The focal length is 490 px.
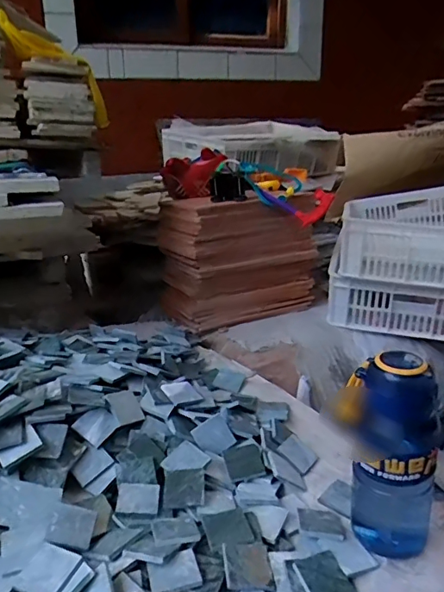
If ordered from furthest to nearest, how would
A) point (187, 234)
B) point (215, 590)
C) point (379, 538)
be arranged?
point (187, 234) > point (379, 538) > point (215, 590)

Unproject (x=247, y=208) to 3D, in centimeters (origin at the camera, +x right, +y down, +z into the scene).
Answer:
(6.5, -21.8, 121.1)

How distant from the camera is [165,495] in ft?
1.990

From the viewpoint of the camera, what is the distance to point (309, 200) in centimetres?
134.6

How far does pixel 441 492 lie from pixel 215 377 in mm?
773

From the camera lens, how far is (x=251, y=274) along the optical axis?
1304 millimetres

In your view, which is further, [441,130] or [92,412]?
[441,130]

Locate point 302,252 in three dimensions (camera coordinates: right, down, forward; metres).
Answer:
(0.227, -0.122, 1.373)

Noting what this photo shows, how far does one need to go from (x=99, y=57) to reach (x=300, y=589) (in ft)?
7.938

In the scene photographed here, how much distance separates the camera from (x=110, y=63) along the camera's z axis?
236.3 centimetres

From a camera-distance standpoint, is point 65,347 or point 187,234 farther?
point 187,234

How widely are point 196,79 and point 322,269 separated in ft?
4.405

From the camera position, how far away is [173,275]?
1.327 metres

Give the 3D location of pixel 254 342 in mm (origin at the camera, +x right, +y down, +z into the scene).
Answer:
(79, 111, 1173)

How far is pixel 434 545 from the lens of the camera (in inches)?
22.43

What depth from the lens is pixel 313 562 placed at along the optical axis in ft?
1.712

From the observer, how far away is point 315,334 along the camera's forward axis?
1.280 m

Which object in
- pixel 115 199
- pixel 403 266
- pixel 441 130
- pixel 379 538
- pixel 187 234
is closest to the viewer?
pixel 379 538

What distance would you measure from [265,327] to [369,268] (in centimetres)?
36.3

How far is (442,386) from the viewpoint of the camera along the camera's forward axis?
4.595ft

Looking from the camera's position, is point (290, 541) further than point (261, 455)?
No

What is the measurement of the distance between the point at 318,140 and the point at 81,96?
1.520 m

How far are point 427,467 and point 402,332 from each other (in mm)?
929
